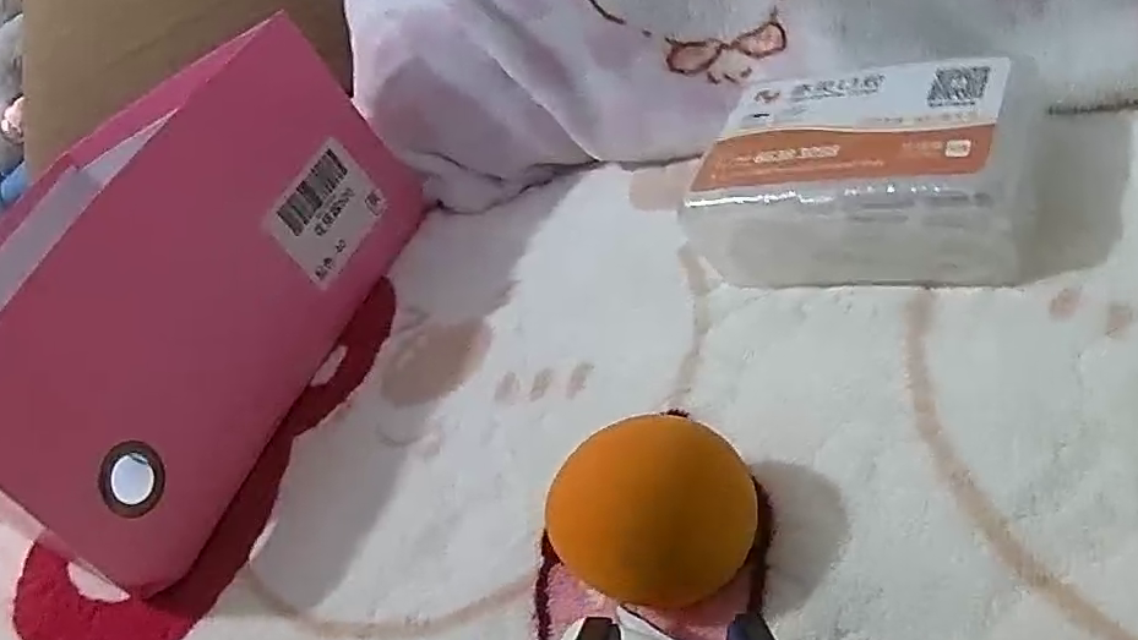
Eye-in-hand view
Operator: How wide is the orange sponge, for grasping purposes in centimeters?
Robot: 4.2
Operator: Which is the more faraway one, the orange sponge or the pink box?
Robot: pink box
